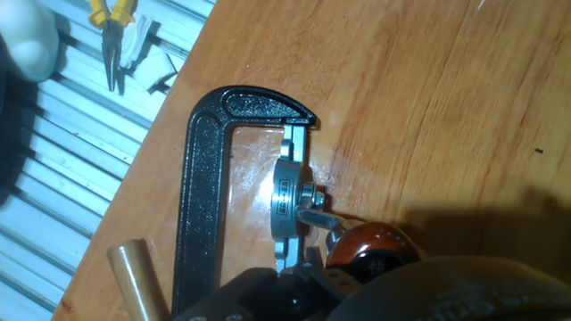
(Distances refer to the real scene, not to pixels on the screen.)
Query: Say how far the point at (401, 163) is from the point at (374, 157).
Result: 0.028 m.
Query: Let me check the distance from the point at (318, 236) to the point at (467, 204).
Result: 0.154 m.
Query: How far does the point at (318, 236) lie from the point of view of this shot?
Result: 0.414 m.
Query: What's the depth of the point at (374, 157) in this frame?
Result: 0.423 m.
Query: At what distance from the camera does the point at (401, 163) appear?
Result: 0.420 m.
